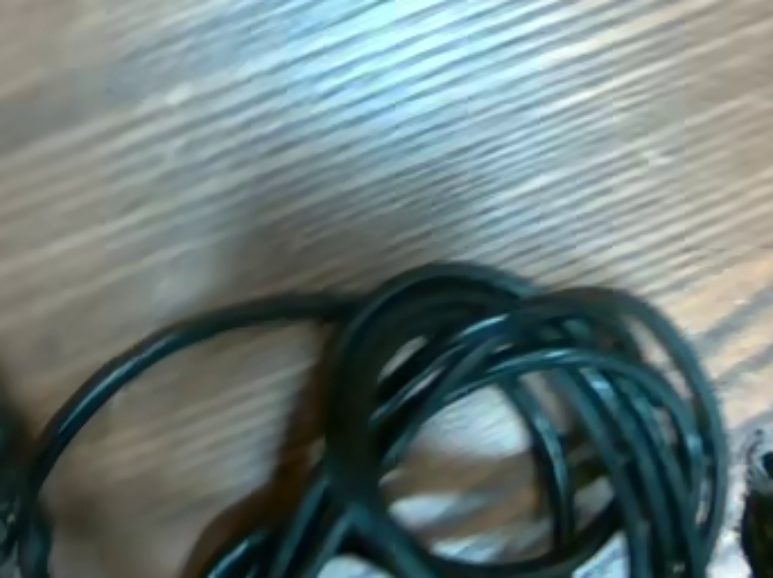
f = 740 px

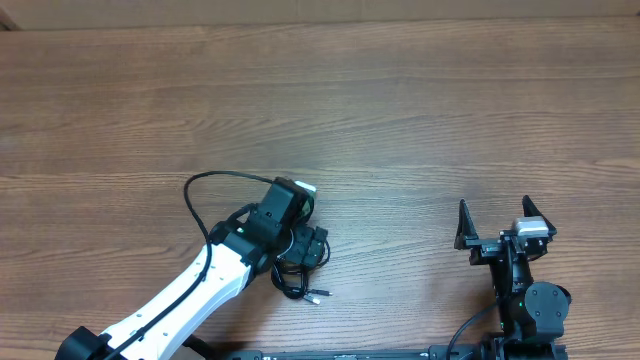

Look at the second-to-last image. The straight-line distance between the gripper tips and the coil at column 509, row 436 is 6 cm.
